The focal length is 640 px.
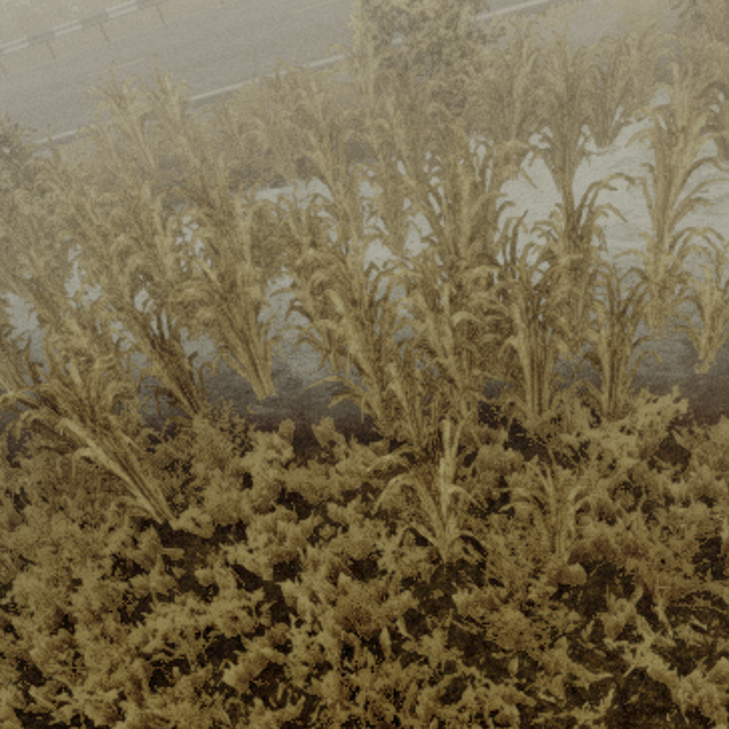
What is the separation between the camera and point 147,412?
738 cm

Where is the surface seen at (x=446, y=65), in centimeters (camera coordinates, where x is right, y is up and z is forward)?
(110, 433, 996)

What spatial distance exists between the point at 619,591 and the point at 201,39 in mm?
16786

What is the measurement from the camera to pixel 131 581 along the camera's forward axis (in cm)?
539

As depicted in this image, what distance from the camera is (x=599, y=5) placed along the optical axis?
12.5 metres

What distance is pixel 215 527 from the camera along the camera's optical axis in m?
5.91

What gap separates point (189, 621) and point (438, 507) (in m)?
2.10

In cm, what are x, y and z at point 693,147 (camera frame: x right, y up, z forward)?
(320, 212, 711)

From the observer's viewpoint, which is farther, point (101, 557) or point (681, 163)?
point (681, 163)

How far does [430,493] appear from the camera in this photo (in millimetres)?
4591

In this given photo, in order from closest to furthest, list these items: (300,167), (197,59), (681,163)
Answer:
(681,163) → (300,167) → (197,59)

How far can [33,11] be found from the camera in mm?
21422

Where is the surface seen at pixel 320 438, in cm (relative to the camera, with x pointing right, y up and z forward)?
(-48, -76, 636)

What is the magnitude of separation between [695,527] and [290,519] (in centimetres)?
313

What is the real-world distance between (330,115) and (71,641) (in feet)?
28.4

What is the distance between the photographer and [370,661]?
4.19 metres

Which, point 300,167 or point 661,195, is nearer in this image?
point 661,195

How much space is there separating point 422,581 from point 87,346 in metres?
4.19

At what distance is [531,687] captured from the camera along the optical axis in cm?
445

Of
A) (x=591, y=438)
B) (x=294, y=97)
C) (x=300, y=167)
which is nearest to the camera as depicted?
(x=591, y=438)

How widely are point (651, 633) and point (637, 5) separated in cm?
1043

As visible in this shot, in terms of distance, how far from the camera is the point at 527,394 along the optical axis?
5.62m

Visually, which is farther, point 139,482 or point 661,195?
point 661,195
